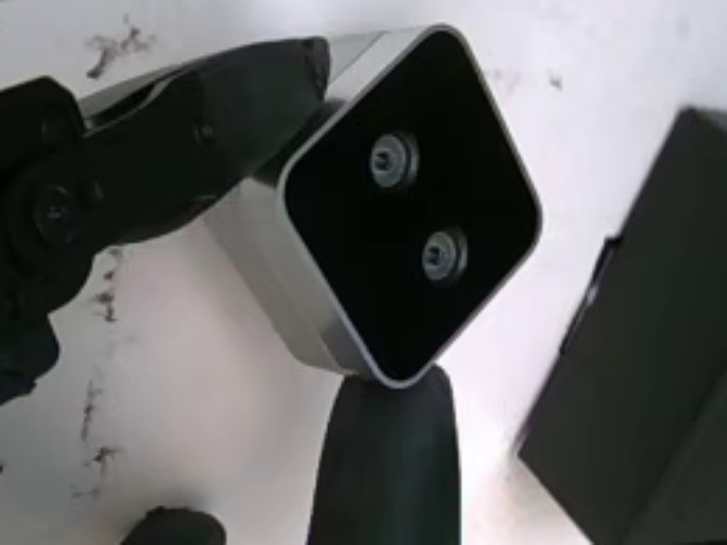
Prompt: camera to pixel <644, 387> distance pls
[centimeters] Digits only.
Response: 23

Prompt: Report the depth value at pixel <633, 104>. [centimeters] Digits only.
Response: 22

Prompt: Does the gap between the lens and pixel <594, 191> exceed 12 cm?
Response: yes

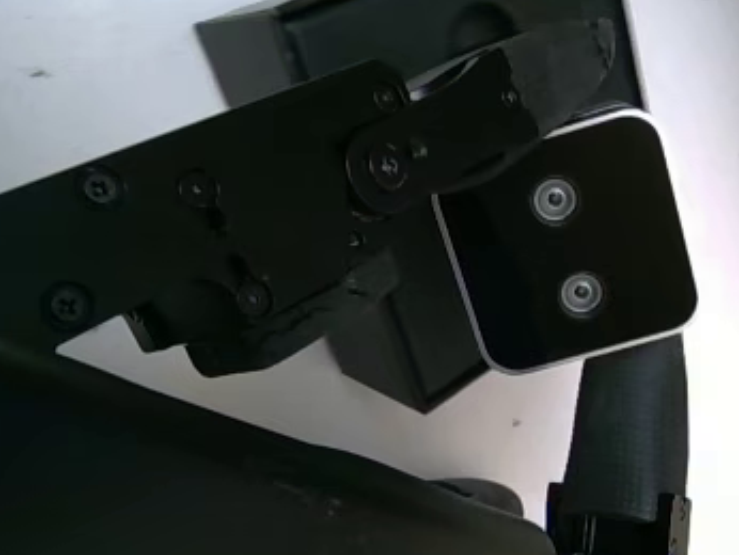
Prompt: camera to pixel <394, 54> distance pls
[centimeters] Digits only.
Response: 16

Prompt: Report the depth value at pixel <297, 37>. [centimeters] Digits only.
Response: 15

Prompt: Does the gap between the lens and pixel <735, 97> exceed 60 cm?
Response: no

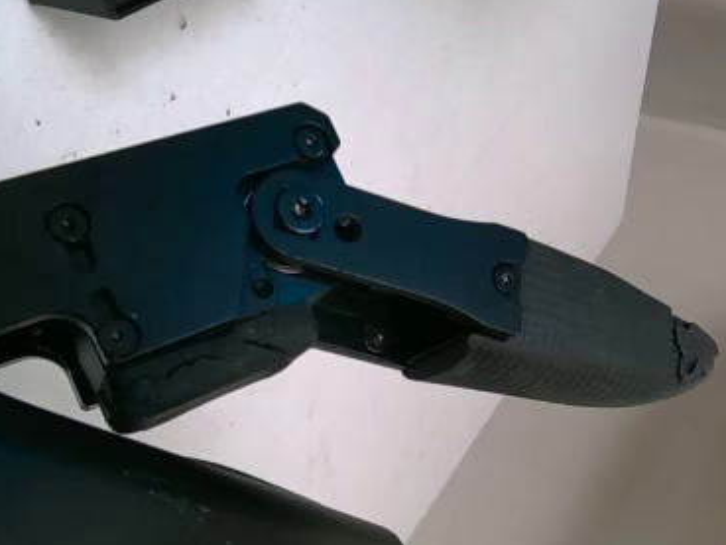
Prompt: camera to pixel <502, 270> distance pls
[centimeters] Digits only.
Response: 10

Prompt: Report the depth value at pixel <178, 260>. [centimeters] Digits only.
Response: 8

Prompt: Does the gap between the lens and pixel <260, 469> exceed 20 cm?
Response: yes

